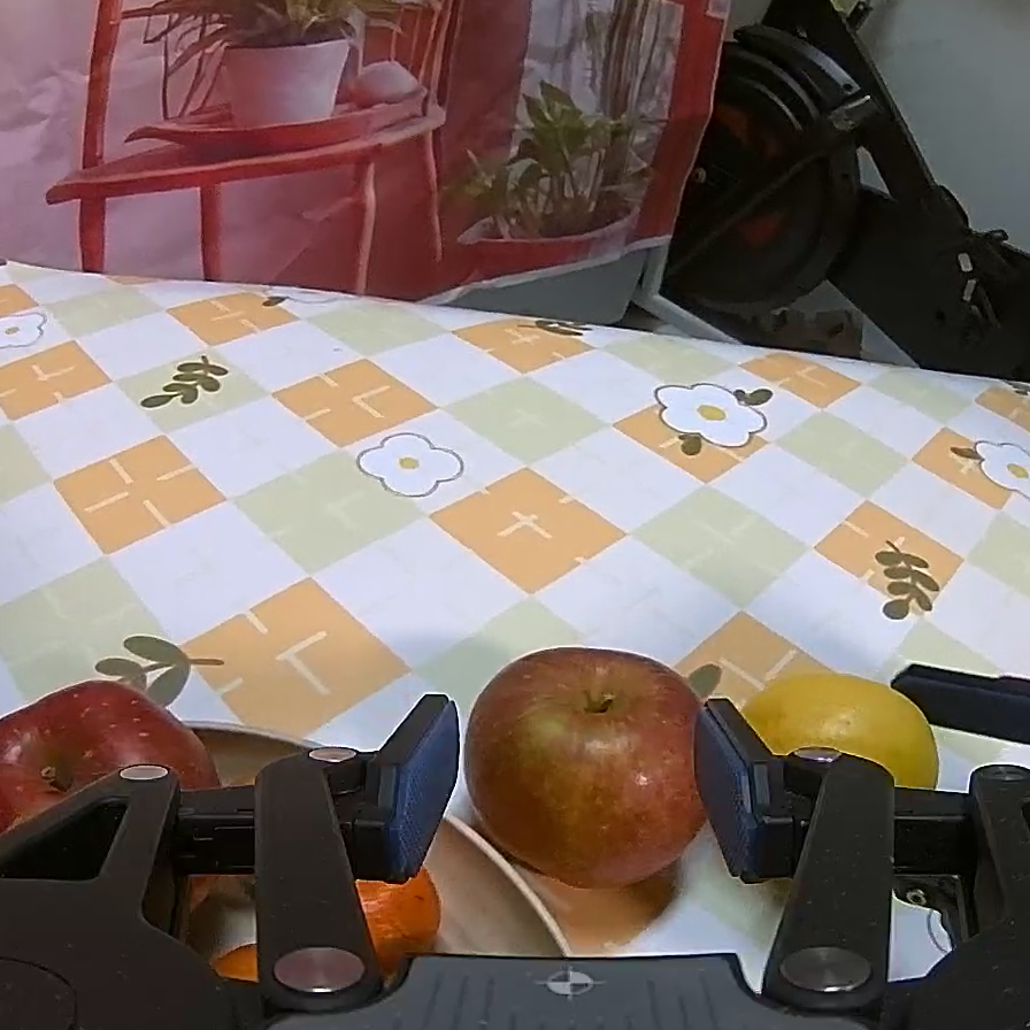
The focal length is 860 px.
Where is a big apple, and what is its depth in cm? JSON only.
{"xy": [583, 766], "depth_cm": 19.2}
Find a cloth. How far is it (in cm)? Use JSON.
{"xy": [405, 473], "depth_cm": 34.6}
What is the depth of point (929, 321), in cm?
120.0
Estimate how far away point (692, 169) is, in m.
1.35
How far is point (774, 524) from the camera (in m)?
0.36
